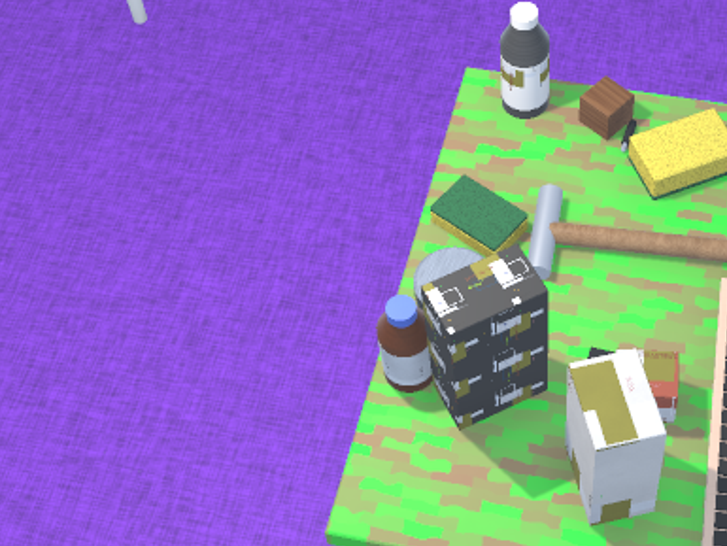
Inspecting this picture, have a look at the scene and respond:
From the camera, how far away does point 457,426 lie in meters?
1.41

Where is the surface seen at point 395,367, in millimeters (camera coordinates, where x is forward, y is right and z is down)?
(1411, 32, 95)

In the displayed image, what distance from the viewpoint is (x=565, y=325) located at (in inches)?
58.06

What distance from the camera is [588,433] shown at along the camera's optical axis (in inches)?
48.44

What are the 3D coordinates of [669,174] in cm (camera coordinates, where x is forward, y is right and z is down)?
(152.5, 33.4, -10.7)

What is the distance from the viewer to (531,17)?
153.0cm

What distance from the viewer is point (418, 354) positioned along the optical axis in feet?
4.57

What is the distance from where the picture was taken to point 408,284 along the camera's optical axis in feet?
5.00

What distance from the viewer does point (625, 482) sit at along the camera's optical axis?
1.28m

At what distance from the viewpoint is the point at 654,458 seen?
1246 mm

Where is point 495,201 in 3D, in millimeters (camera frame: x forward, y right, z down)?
(1543, 145, -79)

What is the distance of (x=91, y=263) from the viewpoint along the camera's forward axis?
259.7 cm
